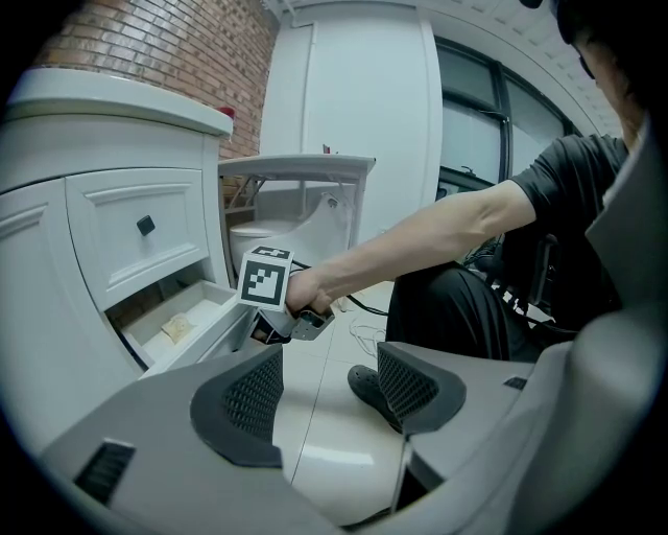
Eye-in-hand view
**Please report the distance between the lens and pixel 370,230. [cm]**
Roughly 113.8 centimeters from the viewpoint.

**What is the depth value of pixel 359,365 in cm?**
I'd say 53.6 centimeters.

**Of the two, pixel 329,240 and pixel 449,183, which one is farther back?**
That's pixel 449,183.

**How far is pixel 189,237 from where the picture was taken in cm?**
Maybe 28.4 centimeters.

